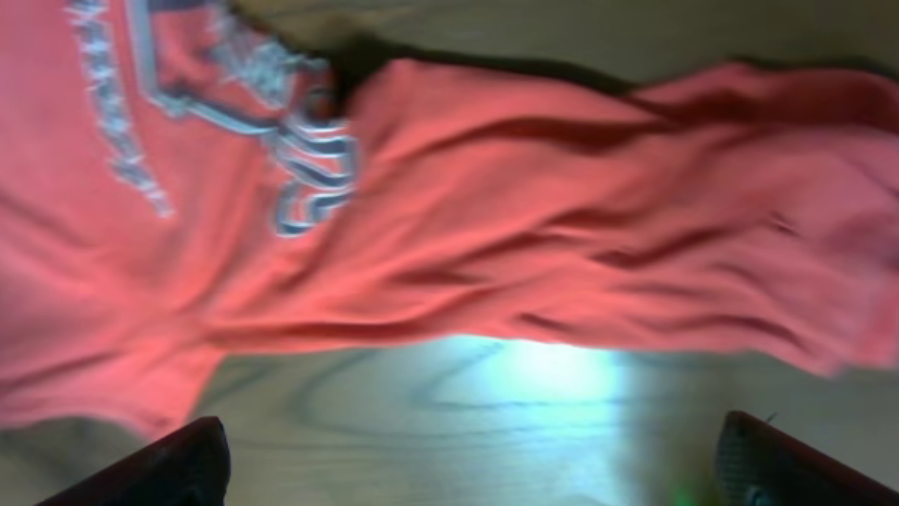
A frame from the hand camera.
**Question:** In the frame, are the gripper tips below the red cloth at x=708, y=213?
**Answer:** yes

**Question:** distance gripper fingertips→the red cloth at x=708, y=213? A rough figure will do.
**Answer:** 8 in

